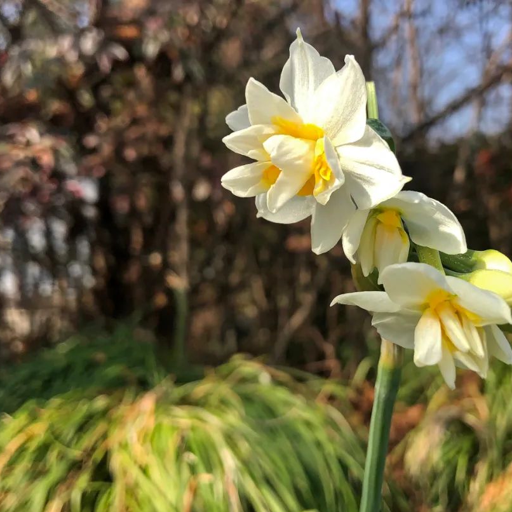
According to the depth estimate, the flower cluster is 5.6 inches from the camera.
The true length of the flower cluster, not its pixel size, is 3.0 inches.
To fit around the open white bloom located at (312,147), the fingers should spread 1.7 inches.
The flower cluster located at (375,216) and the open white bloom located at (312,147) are 0.7 inches apart.
